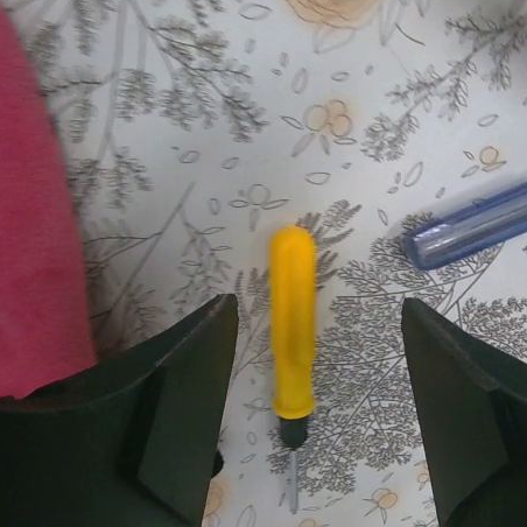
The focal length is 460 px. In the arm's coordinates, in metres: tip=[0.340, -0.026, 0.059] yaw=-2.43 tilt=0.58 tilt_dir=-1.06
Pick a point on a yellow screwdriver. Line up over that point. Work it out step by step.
Yellow screwdriver: at (292, 246)
Where the gripper would land: (310, 277)
Error right in the picture ≈ -0.007 m
Error up in the picture ≈ 0.012 m
Picture right, in the arm's axes = (cos(yaw), sin(yaw)) = (cos(-2.43), sin(-2.43)) = (-0.757, -0.653)
Picture up, in the arm's axes = (-sin(yaw), cos(yaw)) = (0.653, -0.757)
Move = error right × picture right + error up × picture up = -0.007 × (-0.757, -0.653) + 0.012 × (0.653, -0.757) = (0.013, -0.005) m
Goal = tip + move = (0.340, -0.026) + (0.013, -0.005) = (0.353, -0.031) m
Length of the move = √(0.013² + (-0.005)²) = 0.014 m
Lined up before the move (within 0.02 m)? 0.014 < 0.02, so yes
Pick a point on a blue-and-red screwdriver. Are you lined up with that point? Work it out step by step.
Blue-and-red screwdriver: at (478, 226)
Where the gripper would land: (310, 277)
Error right in the picture ≈ 0.065 m
Error up in the picture ≈ 0.019 m
Picture right, in the arm's axes = (cos(yaw), sin(yaw)) = (cos(-2.43), sin(-2.43)) = (-0.757, -0.653)
Picture up, in the arm's axes = (-sin(yaw), cos(yaw)) = (0.653, -0.757)
Move = error right × picture right + error up × picture up = 0.065 × (-0.757, -0.653) + 0.019 × (0.653, -0.757) = (-0.037, -0.057) m
Goal = tip + move = (0.340, -0.026) + (-0.037, -0.057) = (0.303, -0.083) m
Length of the move = √((-0.037)² + (-0.057)²) = 0.068 m
Lined up (within 0.02 m)? 0.068 ≥ 0.02, so no
